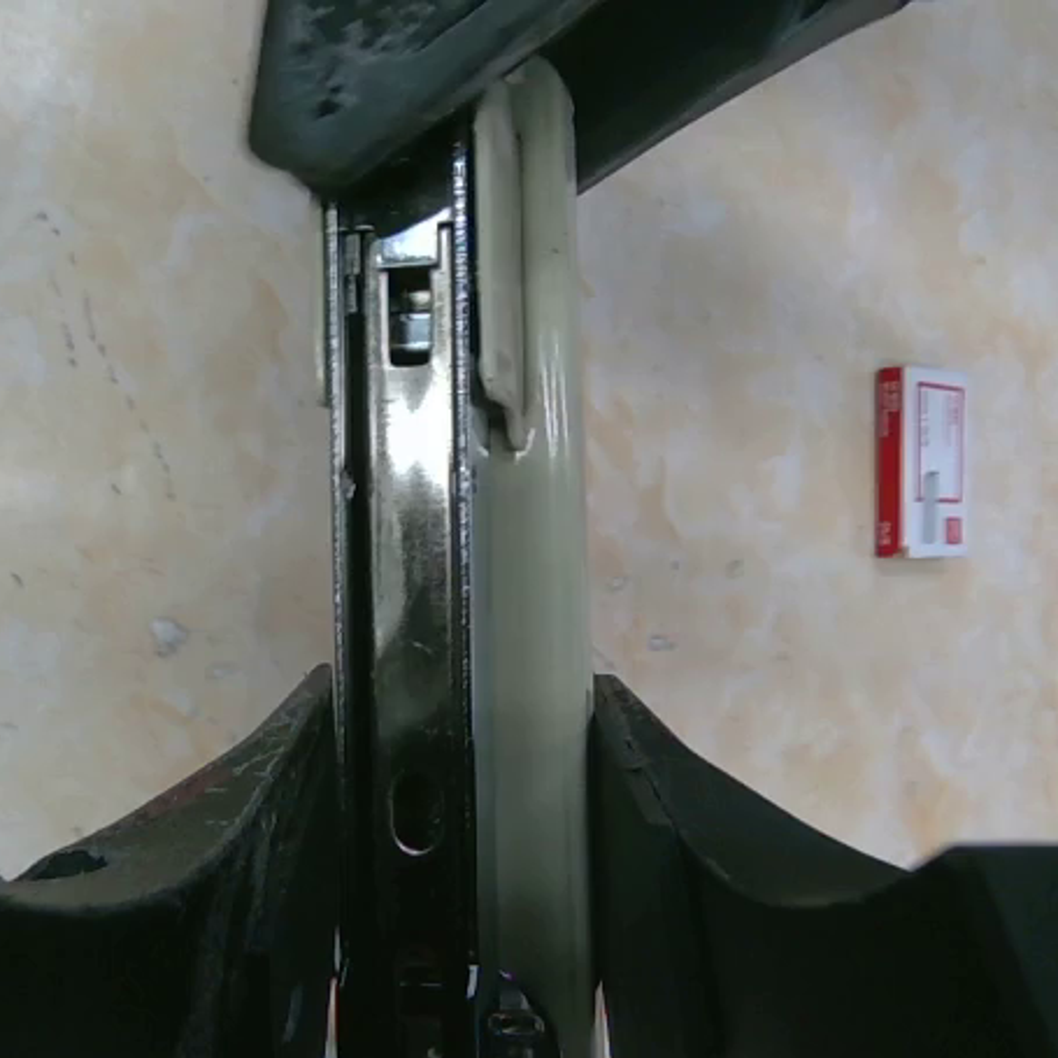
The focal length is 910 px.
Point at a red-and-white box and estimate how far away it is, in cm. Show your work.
Position in the image: (924, 417)
Opposite edges: (923, 368), (923, 556)
Size in pixels = 556 − 368 = 188 px
Physical size ≈ 6.7 cm
Distance = focal length × physical size / size in pixels = 910 × 6.7 / 188 = 32.4 cm
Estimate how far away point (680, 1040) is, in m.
0.072
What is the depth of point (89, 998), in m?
0.048
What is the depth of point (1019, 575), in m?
0.373
